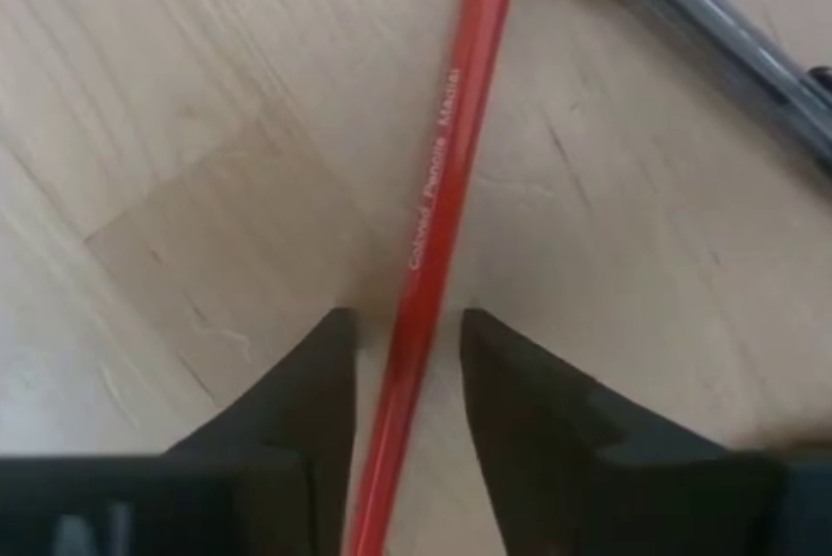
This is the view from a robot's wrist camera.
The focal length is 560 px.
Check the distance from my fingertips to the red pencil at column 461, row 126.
About 42 millimeters from the red pencil at column 461, row 126.
